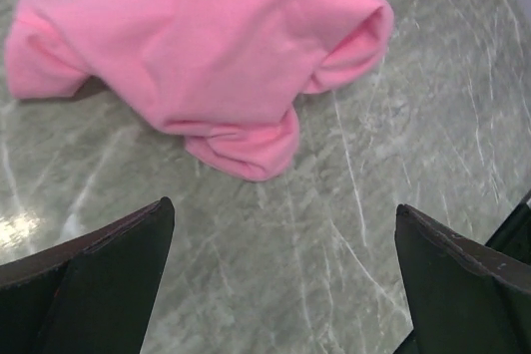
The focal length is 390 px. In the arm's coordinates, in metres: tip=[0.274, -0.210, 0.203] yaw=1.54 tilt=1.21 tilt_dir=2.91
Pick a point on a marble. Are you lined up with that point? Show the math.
Marble: at (280, 304)
Where the gripper would land if it went straight down: (177, 242)
Gap right in the image ≈ 0.095 m
Gap up in the image ≈ -0.049 m
Image right, in the arm's axes = (cos(yaw), sin(yaw)) = (cos(1.54), sin(1.54)) = (0.031, 1.000)
Image up, in the arm's axes = (-sin(yaw), cos(yaw)) = (-1.000, 0.031)
Move = gap right · image right + gap up · image up = 0.095 · (0.031, 1.000) + (-0.049) · (-1.000, 0.031) = (0.052, 0.093) m
New position = tip + move = (0.274, -0.210) + (0.052, 0.093) = (0.326, -0.117) m
Distance to move = √(0.052² + 0.093²) = 0.107 m
Lined up (within 0.02 m)? 0.107 ≥ 0.02, so no
